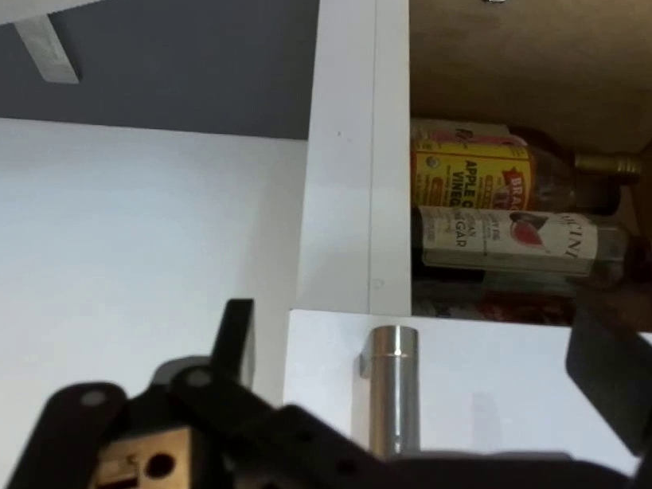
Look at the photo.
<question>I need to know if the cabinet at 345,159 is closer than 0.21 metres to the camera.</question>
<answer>nope</answer>
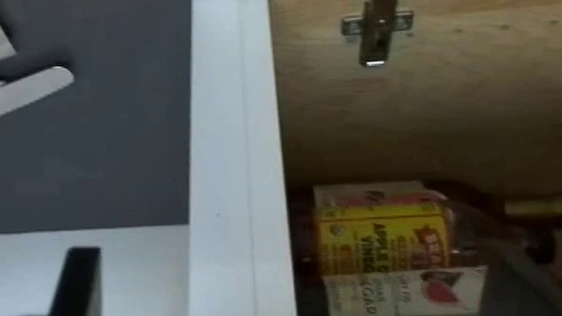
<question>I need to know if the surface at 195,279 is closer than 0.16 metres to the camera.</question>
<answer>nope</answer>
